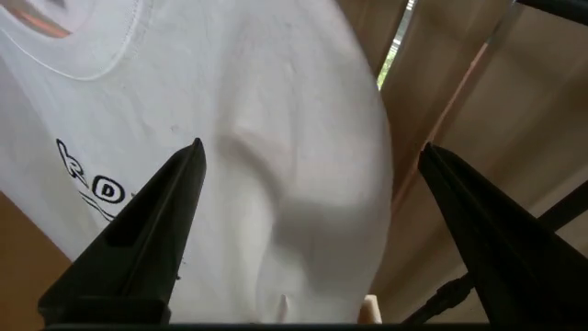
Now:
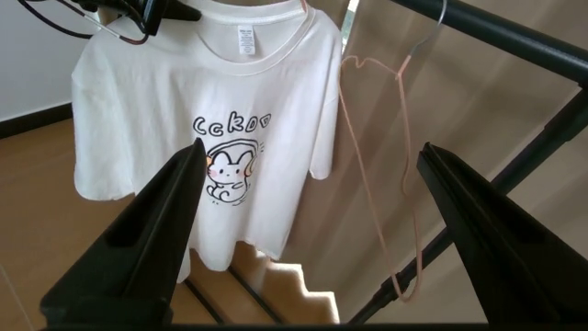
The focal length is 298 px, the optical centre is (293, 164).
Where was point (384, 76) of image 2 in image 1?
[444, 71]
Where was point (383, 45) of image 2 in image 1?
[445, 38]
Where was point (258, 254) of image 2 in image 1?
hidden
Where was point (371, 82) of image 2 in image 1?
[430, 77]
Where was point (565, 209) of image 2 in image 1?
out of view
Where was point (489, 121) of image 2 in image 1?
[569, 120]
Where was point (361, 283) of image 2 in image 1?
[408, 288]
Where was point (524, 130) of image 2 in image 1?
out of view
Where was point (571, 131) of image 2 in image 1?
out of view
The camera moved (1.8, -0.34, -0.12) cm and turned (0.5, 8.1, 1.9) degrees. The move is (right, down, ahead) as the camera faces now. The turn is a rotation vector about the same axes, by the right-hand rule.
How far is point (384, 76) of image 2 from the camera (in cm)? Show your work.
Match in image 1: (444, 71)
Lens distortion: small
With the camera's turn undone = (444, 71) rotated by (-0.5, -8.1, -1.9) degrees = (391, 75)
Shift in x = 391 - 384 = 7 px, too small to triangulate
Depth by eye ≈ 67.0 cm
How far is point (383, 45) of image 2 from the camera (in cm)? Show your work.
Match in image 1: (445, 38)
Lens distortion: small
With the camera's turn undone = (445, 38) rotated by (-0.5, -8.1, -1.9) degrees = (391, 44)
Shift in x = 391 - 383 = 8 px, too small to triangulate
Depth by eye ≈ 62.7 cm
